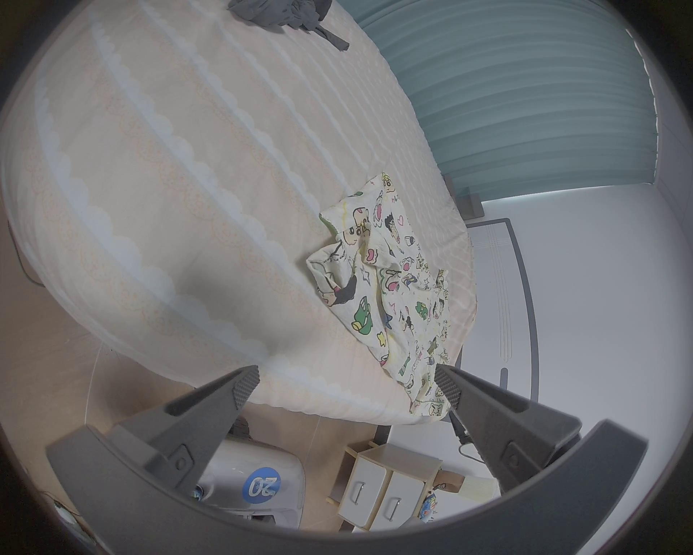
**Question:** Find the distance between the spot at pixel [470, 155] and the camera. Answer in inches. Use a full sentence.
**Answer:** The distance from the camera to the spot at pixel [470, 155] comes out to 46.8 inches.

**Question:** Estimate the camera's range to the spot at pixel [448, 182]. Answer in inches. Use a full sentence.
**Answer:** The spot at pixel [448, 182] is at a depth of 56.3 inches.

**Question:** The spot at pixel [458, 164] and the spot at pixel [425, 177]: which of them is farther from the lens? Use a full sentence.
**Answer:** Of the pair the spot at pixel [458, 164] and the spot at pixel [425, 177], the one farther out is the spot at pixel [458, 164].

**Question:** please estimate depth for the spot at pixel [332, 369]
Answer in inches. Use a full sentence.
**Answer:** The spot at pixel [332, 369] appears at a camera distance of 7.9 inches.

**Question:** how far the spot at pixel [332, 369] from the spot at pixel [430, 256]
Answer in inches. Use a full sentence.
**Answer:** Measured point to point, the spot at pixel [332, 369] and the spot at pixel [430, 256] are 18.7 inches apart.

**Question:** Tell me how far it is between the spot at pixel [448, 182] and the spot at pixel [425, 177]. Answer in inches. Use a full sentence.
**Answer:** The estimated distance from the spot at pixel [425, 177] to the spot at pixel [448, 182] is 41.0 inches.

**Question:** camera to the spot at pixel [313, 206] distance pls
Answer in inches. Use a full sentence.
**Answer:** Seen from the camera, the spot at pixel [313, 206] lies at a depth of 7.8 inches.

